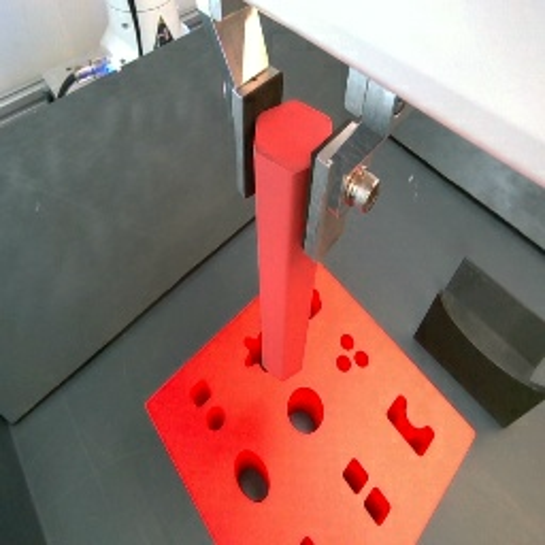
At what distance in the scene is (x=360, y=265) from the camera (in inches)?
18.44

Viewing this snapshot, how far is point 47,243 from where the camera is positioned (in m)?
0.37

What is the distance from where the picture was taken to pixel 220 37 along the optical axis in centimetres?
12.1

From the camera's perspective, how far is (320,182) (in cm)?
11.7

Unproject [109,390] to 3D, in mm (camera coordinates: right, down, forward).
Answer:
(-180, 100, 382)

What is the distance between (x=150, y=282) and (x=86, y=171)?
122 mm

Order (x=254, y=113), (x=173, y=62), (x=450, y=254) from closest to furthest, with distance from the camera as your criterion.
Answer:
(x=254, y=113) < (x=173, y=62) < (x=450, y=254)

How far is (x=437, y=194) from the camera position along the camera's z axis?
1.758ft

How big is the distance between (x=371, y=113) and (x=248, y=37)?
0.06m

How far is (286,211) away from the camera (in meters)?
0.14

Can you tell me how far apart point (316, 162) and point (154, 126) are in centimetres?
36.1

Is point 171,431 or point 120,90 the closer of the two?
point 171,431

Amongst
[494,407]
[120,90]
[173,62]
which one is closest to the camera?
[494,407]

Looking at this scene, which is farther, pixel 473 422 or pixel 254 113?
pixel 473 422

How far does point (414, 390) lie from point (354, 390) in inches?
2.37

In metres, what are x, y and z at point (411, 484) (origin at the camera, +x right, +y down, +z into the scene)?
(0.130, 0.140, 0.294)

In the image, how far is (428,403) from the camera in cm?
32.8

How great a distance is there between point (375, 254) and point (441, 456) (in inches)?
8.95

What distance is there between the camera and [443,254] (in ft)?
1.57

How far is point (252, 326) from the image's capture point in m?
0.36

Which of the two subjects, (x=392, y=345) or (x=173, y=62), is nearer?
(x=392, y=345)

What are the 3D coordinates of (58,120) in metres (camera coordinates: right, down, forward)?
(-0.232, -0.130, 0.368)

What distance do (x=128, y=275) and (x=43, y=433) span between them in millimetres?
157
